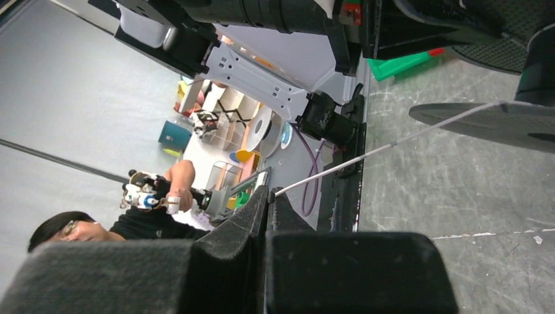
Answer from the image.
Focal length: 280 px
further back: pixel <500, 93> or pixel <421, 26> - Pixel <500, 93>.
further back: pixel <106, 164> or pixel <468, 190> - Pixel <106, 164>.
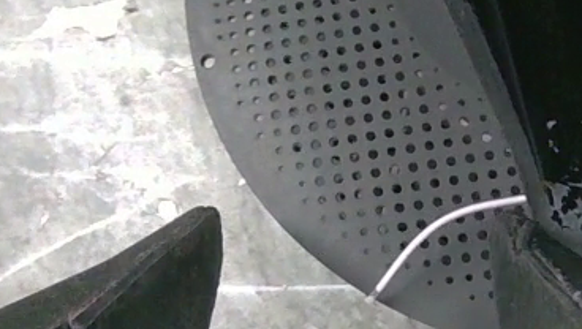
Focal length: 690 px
further back: pixel <400, 244> or pixel <522, 144> - Pixel <400, 244>.
further back: pixel <536, 315> or pixel <383, 57> - Pixel <383, 57>.
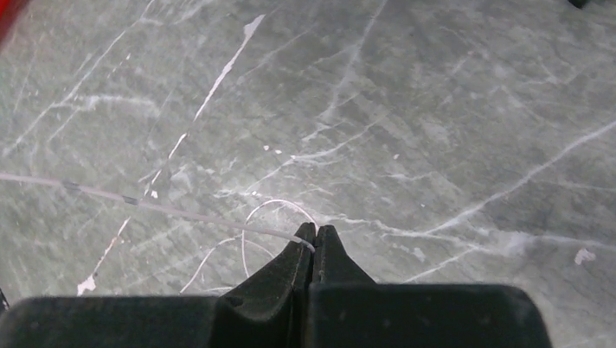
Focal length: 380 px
further back: pixel <379, 107> or pixel <54, 268> - Pixel <54, 268>.
further back: pixel <452, 281> or pixel <585, 92> - Pixel <452, 281>.
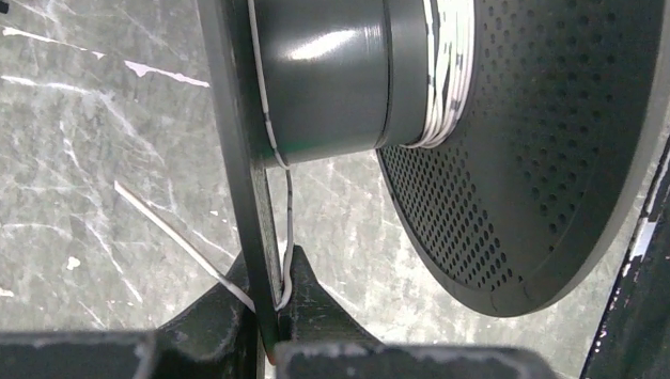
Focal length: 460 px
further back: pixel <439, 122> or pixel <78, 299> - Pixel <78, 299>.
further back: pixel <185, 298> or pixel <590, 131> - Pixel <185, 298>.
